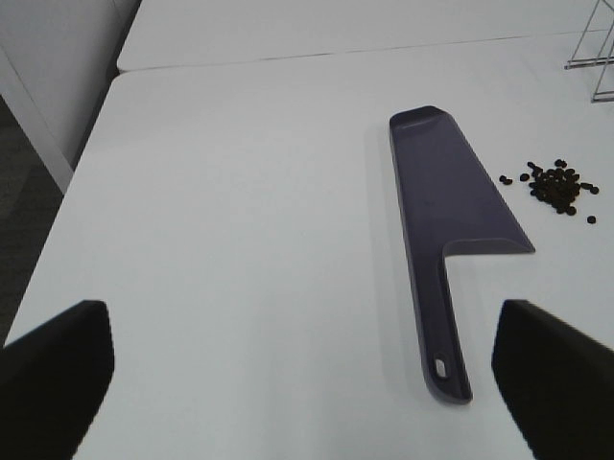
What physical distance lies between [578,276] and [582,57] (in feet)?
1.198

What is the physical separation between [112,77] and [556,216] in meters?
0.676

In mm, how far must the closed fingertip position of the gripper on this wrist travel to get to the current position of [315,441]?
269

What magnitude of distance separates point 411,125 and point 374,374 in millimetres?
310

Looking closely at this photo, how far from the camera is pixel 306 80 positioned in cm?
65.1

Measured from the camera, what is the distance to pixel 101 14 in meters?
0.774

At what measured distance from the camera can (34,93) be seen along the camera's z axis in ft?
1.830

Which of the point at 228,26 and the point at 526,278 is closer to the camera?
the point at 526,278

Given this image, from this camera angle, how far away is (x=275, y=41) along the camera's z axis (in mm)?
723

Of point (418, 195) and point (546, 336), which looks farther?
point (418, 195)

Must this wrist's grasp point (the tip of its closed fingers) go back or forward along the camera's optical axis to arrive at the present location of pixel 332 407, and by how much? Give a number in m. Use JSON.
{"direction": "forward", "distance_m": 0.244}

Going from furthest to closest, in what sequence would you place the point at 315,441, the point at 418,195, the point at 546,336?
the point at 418,195 → the point at 315,441 → the point at 546,336

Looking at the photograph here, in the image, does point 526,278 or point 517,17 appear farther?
point 517,17

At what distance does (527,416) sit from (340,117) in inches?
20.20

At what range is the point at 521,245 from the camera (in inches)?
17.76

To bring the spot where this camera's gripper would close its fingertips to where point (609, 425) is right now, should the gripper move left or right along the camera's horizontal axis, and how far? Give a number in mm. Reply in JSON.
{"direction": "right", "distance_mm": 52}

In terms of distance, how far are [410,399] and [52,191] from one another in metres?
1.578

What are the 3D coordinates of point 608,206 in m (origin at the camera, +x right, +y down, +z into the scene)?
(0.303, -0.003, 0.477)

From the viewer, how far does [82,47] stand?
69.8cm

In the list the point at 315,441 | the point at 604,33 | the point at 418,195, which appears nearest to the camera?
the point at 315,441

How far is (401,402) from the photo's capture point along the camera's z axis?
1.197ft

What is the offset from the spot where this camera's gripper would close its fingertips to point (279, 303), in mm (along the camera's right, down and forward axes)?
(-23, 53, 306)

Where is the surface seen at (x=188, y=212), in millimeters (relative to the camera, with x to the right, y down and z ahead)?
(-125, 3, 506)

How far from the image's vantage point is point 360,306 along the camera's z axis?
1.377 ft

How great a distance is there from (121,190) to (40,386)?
0.474 metres

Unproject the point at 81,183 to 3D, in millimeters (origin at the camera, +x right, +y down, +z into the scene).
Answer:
(-256, -29, 545)

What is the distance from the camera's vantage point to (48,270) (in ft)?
1.531
